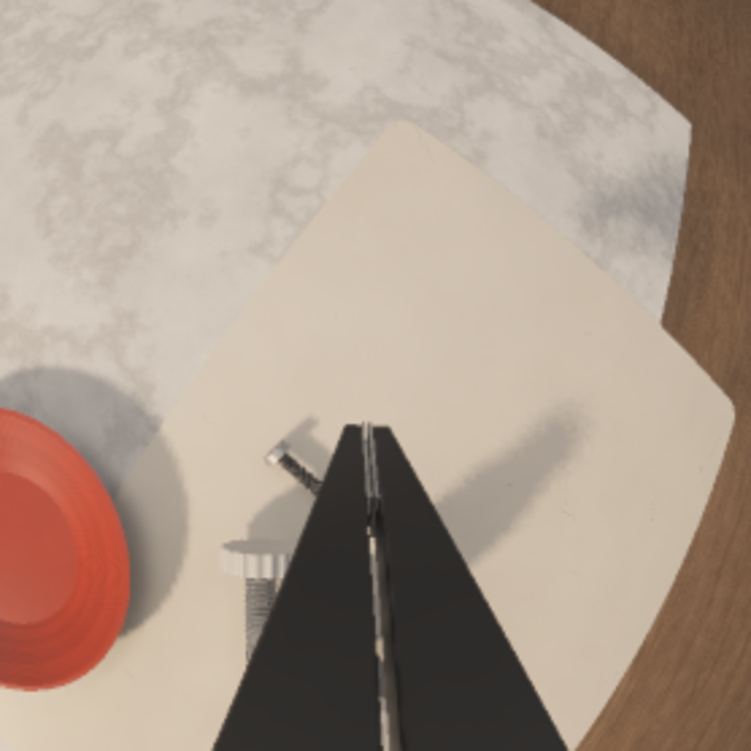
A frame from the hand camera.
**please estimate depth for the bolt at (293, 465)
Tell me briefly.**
It's about 24.3 cm away.

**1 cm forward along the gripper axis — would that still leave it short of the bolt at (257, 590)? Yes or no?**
Yes

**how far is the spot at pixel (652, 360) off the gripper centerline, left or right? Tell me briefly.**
Estimate: 21.5 cm right.

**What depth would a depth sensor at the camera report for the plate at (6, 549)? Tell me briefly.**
It's roughly 21.4 cm from the lens.

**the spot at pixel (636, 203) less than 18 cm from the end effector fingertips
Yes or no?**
No

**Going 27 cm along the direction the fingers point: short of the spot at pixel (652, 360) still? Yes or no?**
No

